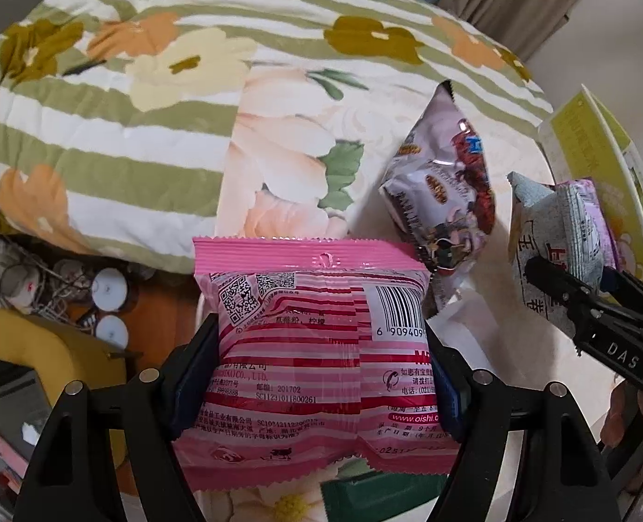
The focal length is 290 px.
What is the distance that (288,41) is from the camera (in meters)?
0.478

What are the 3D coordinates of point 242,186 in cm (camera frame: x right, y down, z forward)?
(-5.2, -4.9, 17.9)

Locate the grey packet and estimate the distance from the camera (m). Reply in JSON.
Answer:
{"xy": [550, 240], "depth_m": 0.132}

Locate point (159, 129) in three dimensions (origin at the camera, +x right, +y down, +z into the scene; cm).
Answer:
(-26.5, -21.2, 37.7)

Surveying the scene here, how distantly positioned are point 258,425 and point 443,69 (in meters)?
0.815

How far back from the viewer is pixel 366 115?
224 mm

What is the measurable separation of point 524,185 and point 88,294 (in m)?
0.981

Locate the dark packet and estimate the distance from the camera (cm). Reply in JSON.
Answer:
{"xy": [443, 193], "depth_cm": 13.6}

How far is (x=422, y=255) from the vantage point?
14.8cm

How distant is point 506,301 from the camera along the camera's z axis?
21.2 cm

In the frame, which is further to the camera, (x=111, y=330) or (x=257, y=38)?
(x=111, y=330)

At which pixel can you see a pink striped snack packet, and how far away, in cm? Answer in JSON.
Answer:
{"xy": [318, 356], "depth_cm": 7.9}

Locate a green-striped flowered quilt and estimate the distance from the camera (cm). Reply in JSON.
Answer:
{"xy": [109, 147], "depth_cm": 34.8}

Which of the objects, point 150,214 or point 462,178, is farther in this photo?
point 150,214

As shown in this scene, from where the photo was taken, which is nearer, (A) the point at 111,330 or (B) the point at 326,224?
(B) the point at 326,224

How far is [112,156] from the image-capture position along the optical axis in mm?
350

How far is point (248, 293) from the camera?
9.4 cm

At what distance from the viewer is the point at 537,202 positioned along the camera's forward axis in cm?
14.5

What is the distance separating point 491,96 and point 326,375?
2.972 ft

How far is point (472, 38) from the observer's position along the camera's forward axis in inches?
24.84

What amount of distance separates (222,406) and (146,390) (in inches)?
0.92
